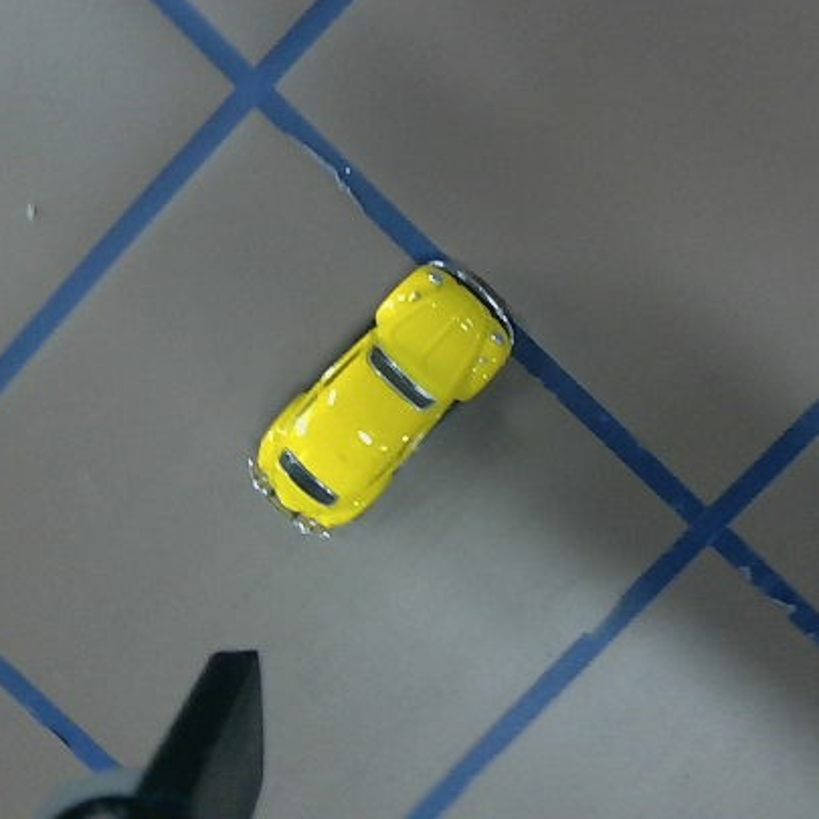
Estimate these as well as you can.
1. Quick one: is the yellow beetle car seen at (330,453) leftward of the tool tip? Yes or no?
yes
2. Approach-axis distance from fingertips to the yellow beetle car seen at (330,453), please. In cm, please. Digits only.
14.8
